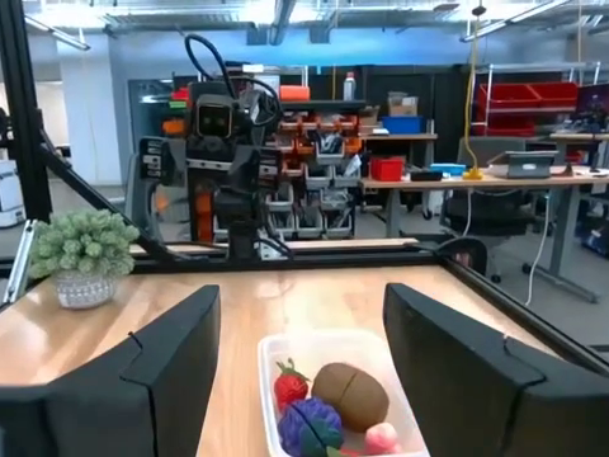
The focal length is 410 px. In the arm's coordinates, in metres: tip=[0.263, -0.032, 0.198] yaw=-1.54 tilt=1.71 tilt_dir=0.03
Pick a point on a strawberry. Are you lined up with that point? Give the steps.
Strawberry: at (289, 382)
Spot straight below the gripper: below the image
Gap right in the image ≈ 0.010 m
Gap up in the image ≈ 0.233 m
Image right, in the arm's axes = (cos(yaw), sin(yaw)) = (cos(-1.54), sin(-1.54)) = (0.031, -1.000)
Image up, in the arm's axes = (-sin(yaw), cos(yaw)) = (1.000, 0.031)
Move = gap right × image right + gap up × image up = 0.010 × (0.031, -1.000) + 0.233 × (1.000, 0.031) = (0.233, -0.003) m
Goal = tip + move = (0.263, -0.032) + (0.233, -0.003) = (0.496, -0.035) m
Length of the move = √(0.233² + (-0.003)²) = 0.233 m
Lined up (within 0.02 m)? 0.233 ≥ 0.02, so no
